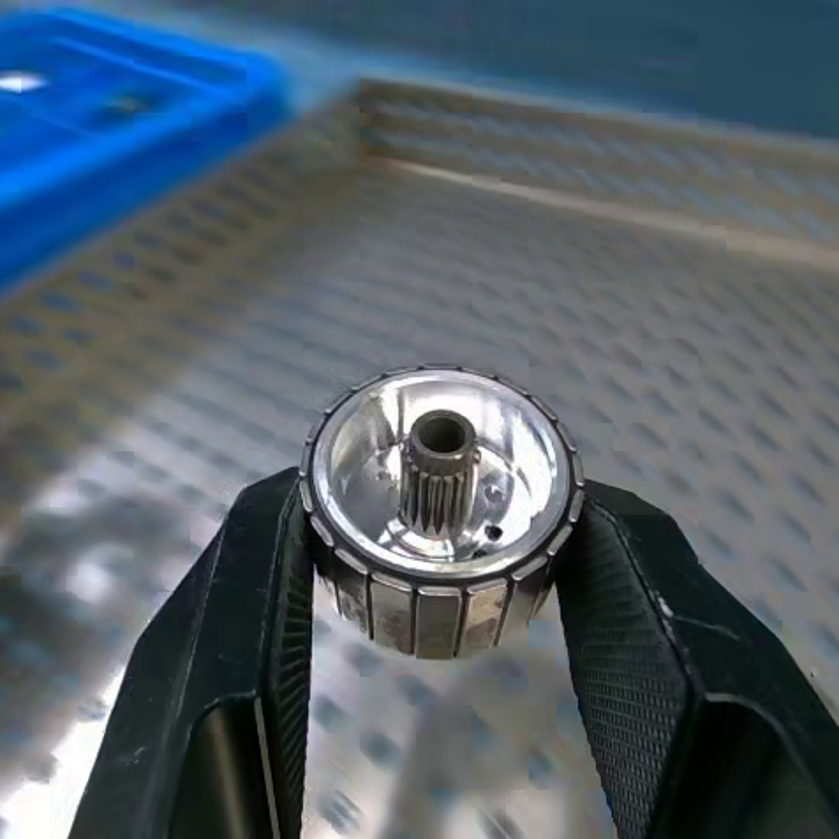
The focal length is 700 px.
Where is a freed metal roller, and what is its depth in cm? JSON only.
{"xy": [443, 476], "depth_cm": 8.4}
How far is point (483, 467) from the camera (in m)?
0.093
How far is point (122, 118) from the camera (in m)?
0.340
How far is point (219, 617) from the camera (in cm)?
6.6
